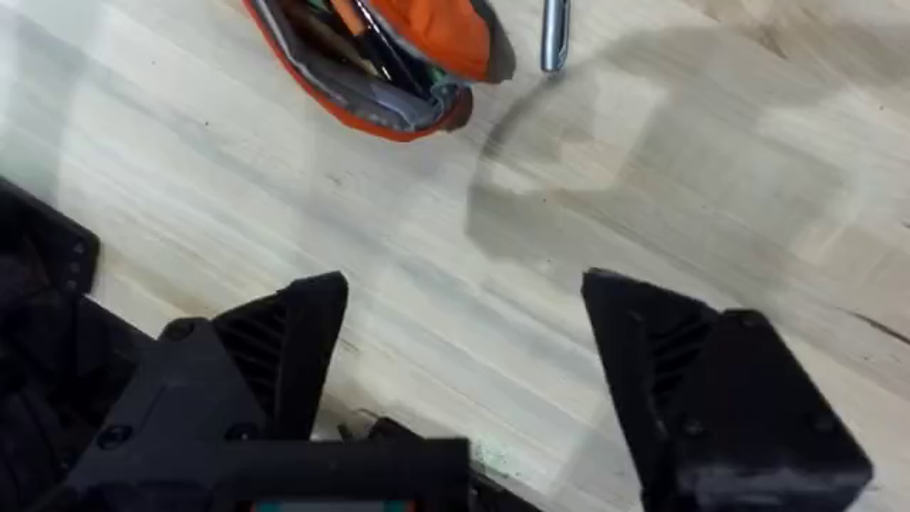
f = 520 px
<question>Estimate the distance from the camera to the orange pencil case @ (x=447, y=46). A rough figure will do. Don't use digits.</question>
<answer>Twenty-seven centimetres.</answer>
